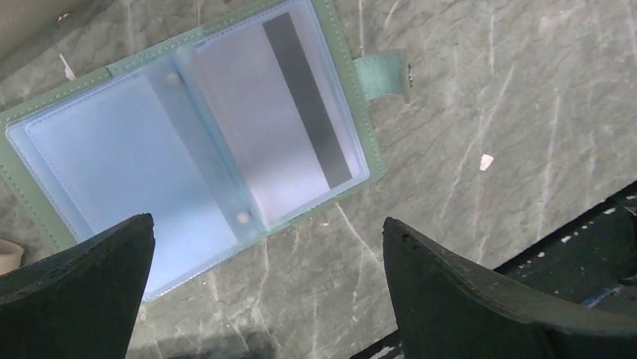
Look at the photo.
Robot gripper fingers open to 1.9 in: is the card holder at (208, 135) too wide to fit between them? yes
Must the card holder at (208, 135) go left or right to be in the horizontal centre of the picture? right
